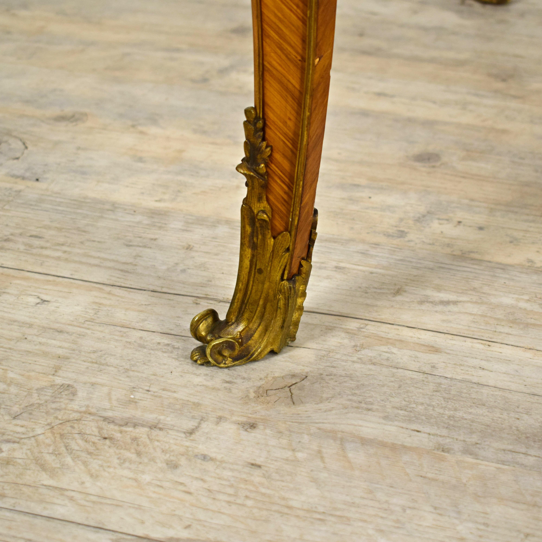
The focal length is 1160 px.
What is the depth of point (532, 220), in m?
0.77
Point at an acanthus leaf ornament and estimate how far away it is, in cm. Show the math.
Location: (255, 275)
Opposite edges: (246, 361), (255, 110)
Apparent size = √((255 − 246)² + (361 − 110)²) = 251 px
Physical size ≈ 13.5 cm
Distance = focal length × physical size ÷ apparent size = 1160 × 13.5 ÷ 251 = 62.4 cm
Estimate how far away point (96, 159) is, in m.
0.82
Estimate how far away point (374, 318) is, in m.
0.68
